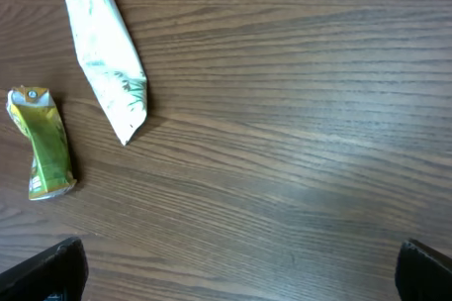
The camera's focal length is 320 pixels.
the yellow green tea packet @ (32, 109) left or right of hand = left
estimated depth of the yellow green tea packet = 375 mm
